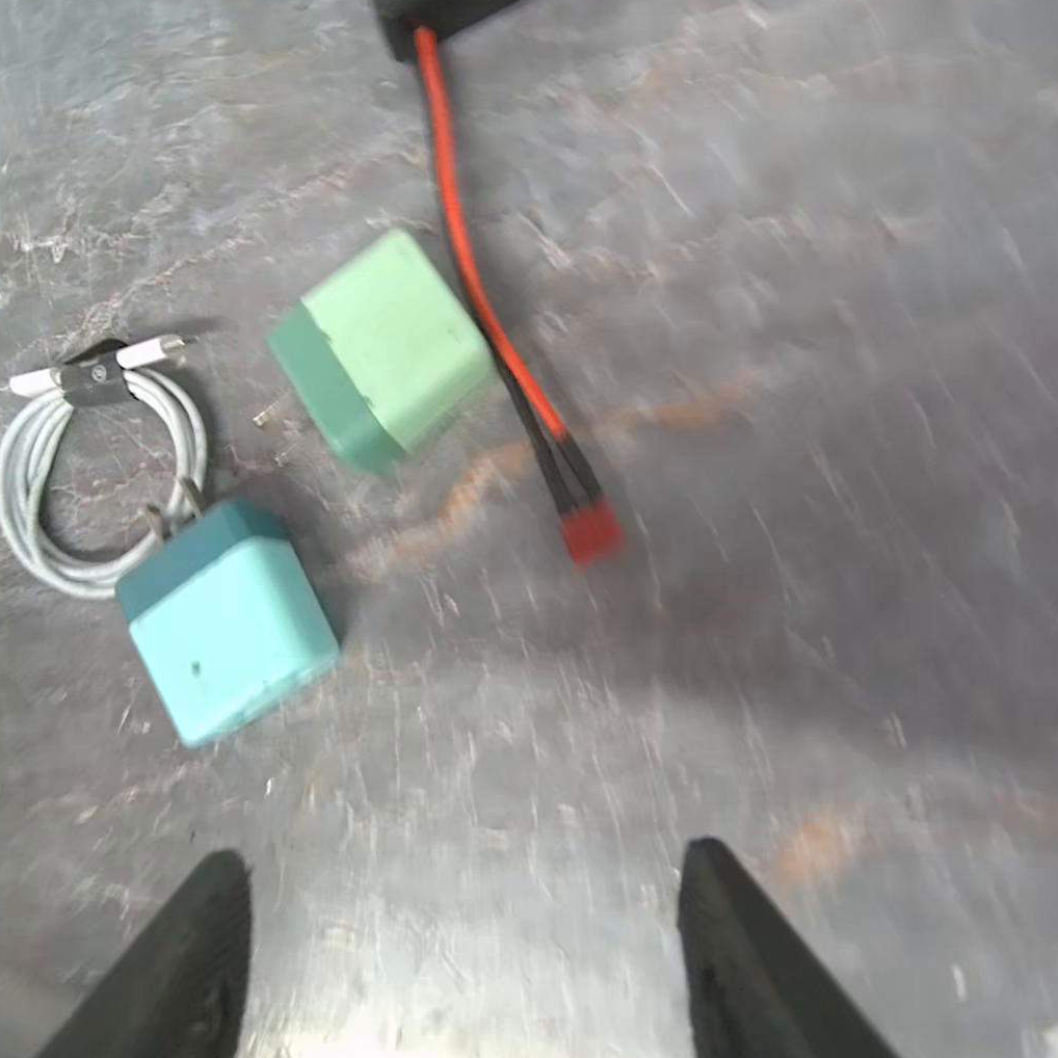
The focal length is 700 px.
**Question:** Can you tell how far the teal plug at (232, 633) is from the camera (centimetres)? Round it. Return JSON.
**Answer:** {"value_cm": 17}

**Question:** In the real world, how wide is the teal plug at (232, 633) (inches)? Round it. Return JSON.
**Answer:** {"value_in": 2}

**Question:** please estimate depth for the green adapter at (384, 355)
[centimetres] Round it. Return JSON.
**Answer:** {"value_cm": 17}

